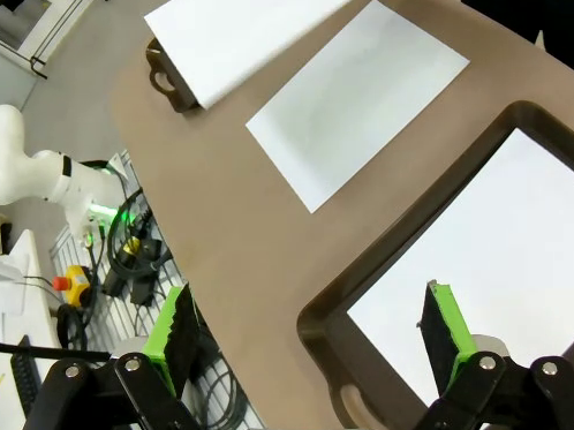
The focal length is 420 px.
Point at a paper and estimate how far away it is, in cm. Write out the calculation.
Location: (383, 67)
Endpoints: (279, 169), (422, 30)
Span in the image = √((422 − 279)² + (169 − 30)²) = 199 px
True span ≈ 29.4 cm
Distance = focal length × true span ÷ span in the image = 420 × 29.4 ÷ 199 = 62.1 cm
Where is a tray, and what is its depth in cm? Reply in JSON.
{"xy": [349, 363], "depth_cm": 44.8}
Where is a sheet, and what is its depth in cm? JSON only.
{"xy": [531, 250], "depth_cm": 39.5}
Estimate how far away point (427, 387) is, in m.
0.40
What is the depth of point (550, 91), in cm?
44.7
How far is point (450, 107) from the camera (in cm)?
50.9
